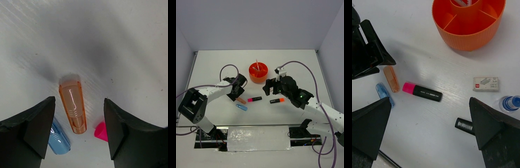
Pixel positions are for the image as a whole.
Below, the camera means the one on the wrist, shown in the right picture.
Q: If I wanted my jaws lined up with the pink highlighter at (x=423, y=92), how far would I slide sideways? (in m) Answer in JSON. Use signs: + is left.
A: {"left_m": 0.024}
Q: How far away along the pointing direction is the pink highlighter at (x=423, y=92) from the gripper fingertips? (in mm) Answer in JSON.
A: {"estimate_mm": 123}
